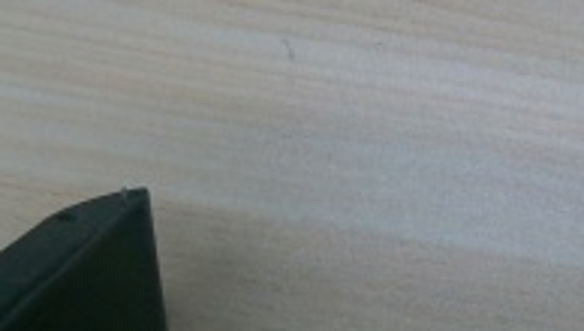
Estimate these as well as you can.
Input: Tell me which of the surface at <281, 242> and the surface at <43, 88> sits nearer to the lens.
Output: The nearer one is the surface at <281, 242>.
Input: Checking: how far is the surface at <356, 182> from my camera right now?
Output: Somewhere near 4.7 in.
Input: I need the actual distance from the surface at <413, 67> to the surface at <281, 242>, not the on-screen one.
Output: Estimated: 1.7 in.
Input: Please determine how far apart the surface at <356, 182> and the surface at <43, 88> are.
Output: Best guess: 2.7 in.
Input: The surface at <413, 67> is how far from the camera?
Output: Maybe 5.1 in.
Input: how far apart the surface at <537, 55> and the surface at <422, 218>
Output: My estimate is 1.7 in.
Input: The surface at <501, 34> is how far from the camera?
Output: Roughly 5.1 in from the viewpoint.
